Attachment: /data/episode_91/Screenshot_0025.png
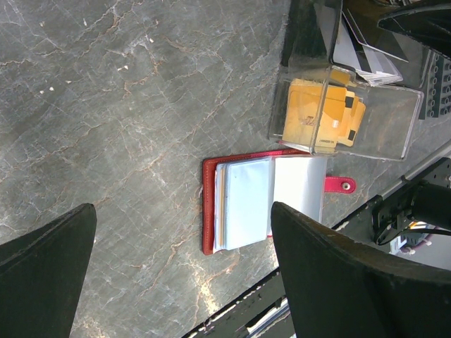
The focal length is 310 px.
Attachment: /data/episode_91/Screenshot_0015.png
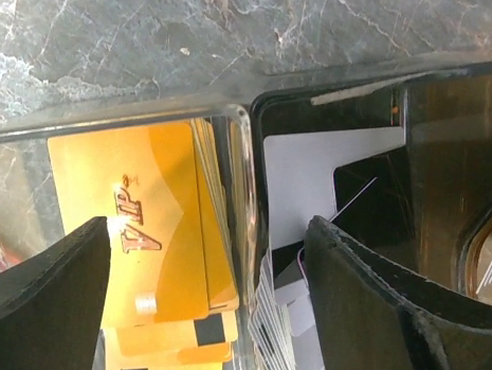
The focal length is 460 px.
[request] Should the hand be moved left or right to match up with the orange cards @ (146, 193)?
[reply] Measured against the claw, the orange cards @ (146, 193) lies left.
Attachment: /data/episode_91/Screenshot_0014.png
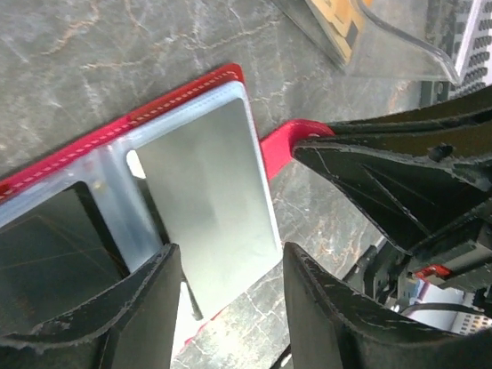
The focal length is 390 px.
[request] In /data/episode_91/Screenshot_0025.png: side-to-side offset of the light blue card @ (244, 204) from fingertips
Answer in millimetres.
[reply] The left-right offset of the light blue card @ (244, 204) with respect to the end effector is 64 millimeters right.
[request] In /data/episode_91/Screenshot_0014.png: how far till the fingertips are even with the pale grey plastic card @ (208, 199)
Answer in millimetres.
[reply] For the fingertips to be even with the pale grey plastic card @ (208, 199), the arm must advance 21 millimeters.
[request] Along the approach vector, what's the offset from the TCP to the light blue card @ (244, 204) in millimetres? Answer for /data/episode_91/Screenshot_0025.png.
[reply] The axial distance from the jaws to the light blue card @ (244, 204) is 94 millimeters.
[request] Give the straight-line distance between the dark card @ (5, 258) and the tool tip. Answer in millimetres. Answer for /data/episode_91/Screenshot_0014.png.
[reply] The gap from the gripper tips to the dark card @ (5, 258) is around 76 millimeters.
